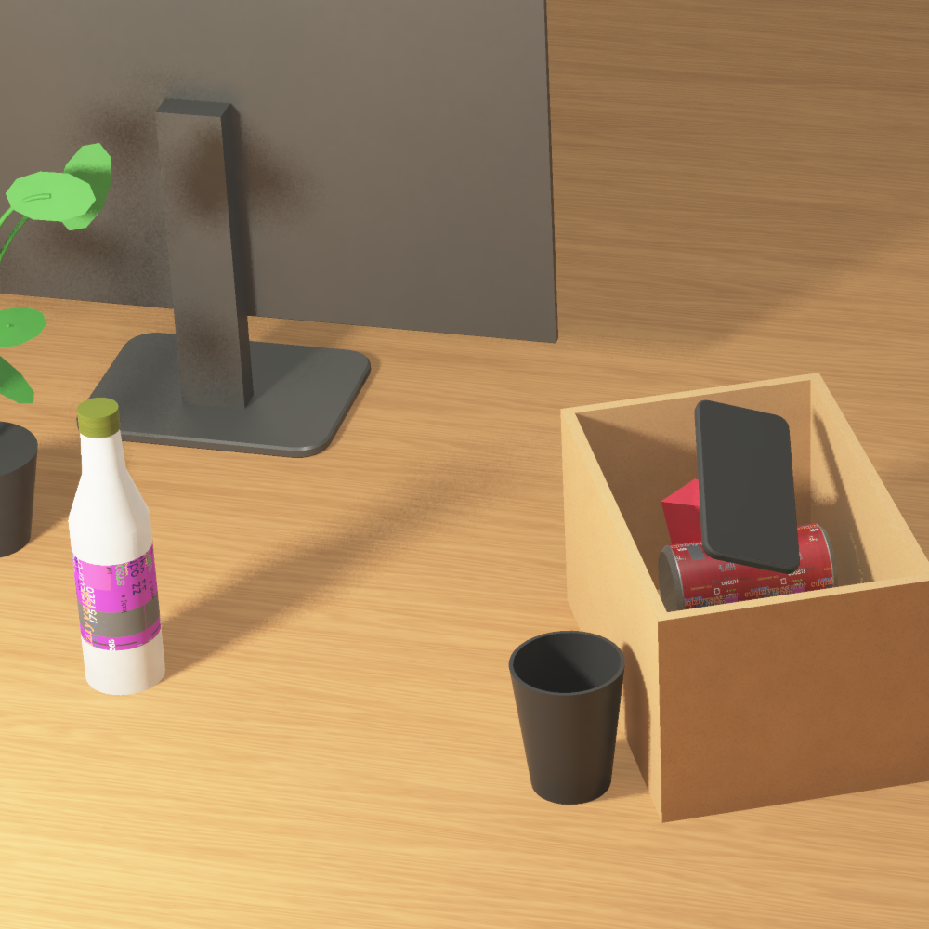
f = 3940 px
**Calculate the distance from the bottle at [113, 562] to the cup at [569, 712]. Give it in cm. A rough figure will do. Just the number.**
37

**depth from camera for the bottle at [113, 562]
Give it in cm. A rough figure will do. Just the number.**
289

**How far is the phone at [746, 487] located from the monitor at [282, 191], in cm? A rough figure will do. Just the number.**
54

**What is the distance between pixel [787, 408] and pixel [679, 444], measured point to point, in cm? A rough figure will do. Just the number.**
9

